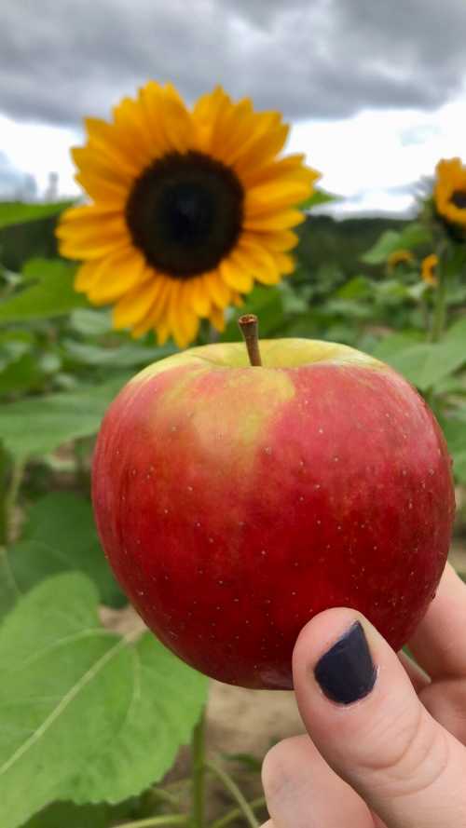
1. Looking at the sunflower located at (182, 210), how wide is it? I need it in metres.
Approximately 0.165 m
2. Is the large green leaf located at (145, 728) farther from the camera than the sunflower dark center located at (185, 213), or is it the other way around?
The sunflower dark center
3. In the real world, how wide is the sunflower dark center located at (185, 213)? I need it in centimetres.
Approximately 7.8 cm
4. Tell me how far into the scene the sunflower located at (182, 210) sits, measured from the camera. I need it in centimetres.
Approximately 82.8 cm
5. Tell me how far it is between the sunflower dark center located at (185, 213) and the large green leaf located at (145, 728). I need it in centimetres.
Approximately 34.9 cm
